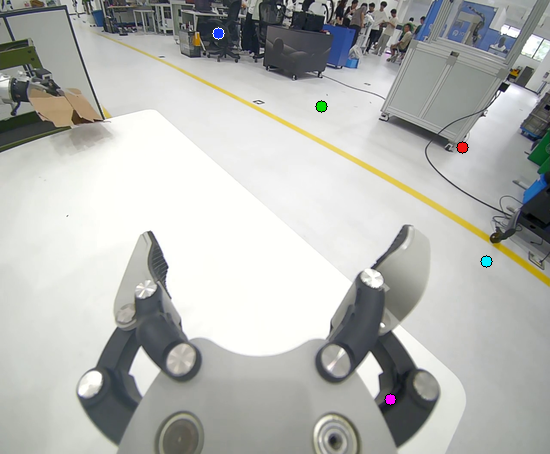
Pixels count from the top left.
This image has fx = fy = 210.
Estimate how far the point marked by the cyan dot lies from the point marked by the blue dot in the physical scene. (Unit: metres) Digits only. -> 3.73
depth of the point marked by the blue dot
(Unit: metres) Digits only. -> 2.62
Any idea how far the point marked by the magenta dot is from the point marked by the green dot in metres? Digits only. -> 2.95
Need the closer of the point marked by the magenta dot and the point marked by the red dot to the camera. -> point marked by the magenta dot
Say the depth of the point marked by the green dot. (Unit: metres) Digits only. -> 2.56
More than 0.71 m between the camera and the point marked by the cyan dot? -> Yep.
